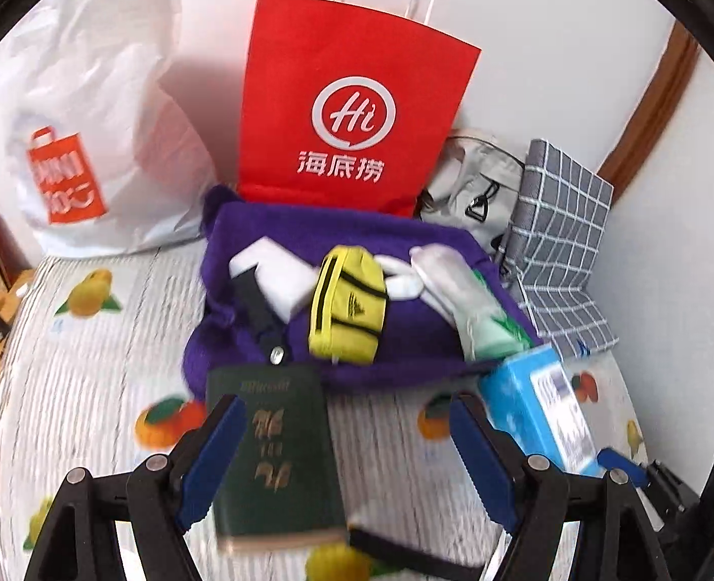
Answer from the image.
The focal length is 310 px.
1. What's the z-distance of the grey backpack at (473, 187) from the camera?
39.7 cm.
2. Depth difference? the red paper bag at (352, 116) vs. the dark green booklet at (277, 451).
12.6 cm.
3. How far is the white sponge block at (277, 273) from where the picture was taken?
28.1 cm.
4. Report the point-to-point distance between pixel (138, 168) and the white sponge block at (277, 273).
16.1 cm.
